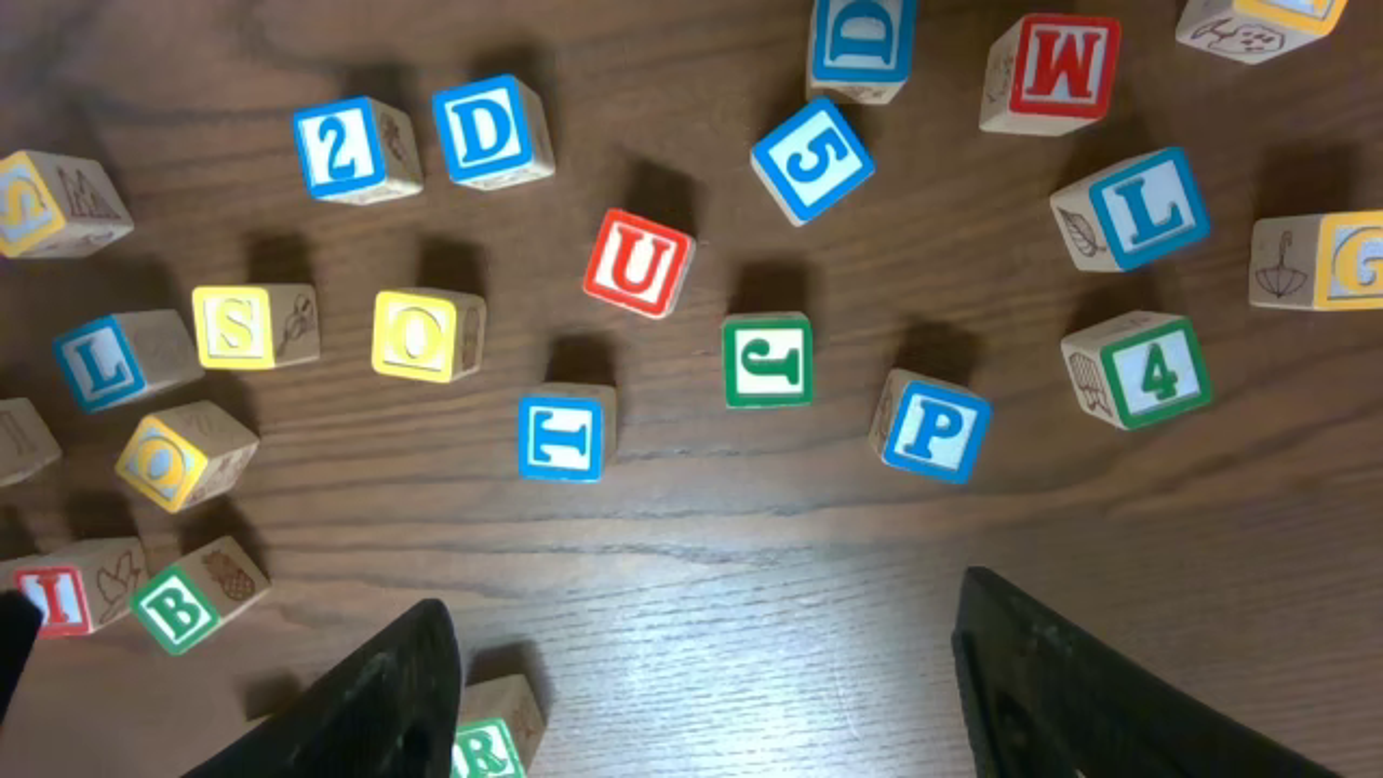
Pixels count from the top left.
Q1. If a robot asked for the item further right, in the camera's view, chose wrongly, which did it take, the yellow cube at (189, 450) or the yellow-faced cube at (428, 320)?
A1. the yellow cube

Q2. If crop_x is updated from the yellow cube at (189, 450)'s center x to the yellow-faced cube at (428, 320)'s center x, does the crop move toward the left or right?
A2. right

